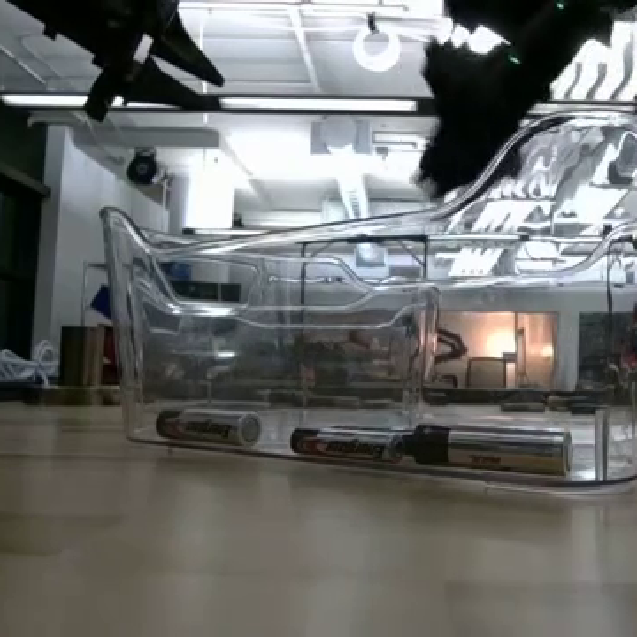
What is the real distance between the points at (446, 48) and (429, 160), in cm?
9.5
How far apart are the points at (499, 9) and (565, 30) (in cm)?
6.4
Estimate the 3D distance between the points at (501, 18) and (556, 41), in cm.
6.5
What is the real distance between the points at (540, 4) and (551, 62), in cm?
5.3
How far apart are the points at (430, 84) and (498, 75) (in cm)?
8.1
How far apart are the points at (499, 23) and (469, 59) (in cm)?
12.2
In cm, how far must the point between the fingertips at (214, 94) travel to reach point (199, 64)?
4.0
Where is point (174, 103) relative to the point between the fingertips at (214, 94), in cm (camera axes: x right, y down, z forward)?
-3.8, 1.2, -0.7
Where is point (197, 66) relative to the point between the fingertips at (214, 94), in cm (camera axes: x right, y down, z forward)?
-0.4, -1.1, -4.0
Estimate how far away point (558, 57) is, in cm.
50.3
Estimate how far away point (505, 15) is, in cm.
52.3
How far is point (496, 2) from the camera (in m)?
0.518
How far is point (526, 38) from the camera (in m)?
0.501
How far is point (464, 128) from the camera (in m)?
0.504
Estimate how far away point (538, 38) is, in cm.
49.7
